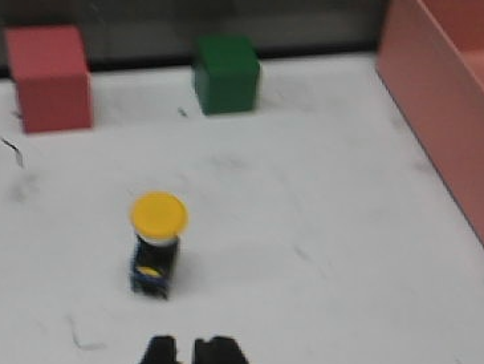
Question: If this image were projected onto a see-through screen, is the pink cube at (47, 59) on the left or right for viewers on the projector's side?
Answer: Left.

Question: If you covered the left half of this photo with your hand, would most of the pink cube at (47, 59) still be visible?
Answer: No.

